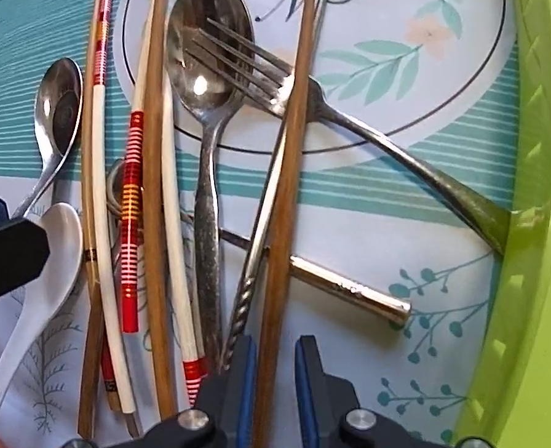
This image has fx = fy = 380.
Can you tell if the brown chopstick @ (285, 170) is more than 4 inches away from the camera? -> Yep
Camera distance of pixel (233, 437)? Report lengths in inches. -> 3 inches
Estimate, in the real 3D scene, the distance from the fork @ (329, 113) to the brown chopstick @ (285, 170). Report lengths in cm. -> 3 centimeters
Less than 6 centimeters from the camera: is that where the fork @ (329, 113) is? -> Nope
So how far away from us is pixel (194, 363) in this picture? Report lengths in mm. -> 132 millimeters
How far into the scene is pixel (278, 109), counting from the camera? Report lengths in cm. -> 14 centimeters
